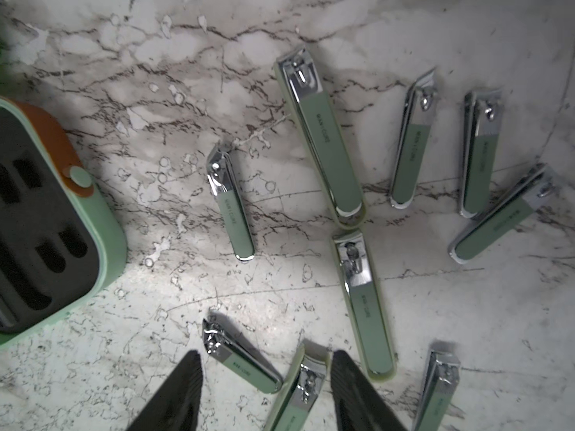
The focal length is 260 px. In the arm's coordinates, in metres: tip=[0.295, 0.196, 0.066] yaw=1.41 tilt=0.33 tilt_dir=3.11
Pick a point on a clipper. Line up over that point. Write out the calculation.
Clipper: at (292, 401)
Spot straight below the gripper: (275, 299)
Error right in the picture ≈ 0.010 m
Error up in the picture ≈ -0.052 m
Picture right, in the arm's axes = (cos(yaw), sin(yaw)) = (cos(1.41), sin(1.41)) = (0.160, 0.987)
Picture up, in the arm's axes = (-sin(yaw), cos(yaw)) = (-0.987, 0.160)
Move = error right × picture right + error up × picture up = 0.010 × (0.160, 0.987) + (-0.052) × (-0.987, 0.160) = (0.053, 0.002) m
New position = tip + move = (0.295, 0.196) + (0.053, 0.002) = (0.348, 0.198) m
Distance to move = √(0.053² + 0.002²) = 0.053 m
Lined up already (within 0.02 m)? 0.053 ≥ 0.02, so no
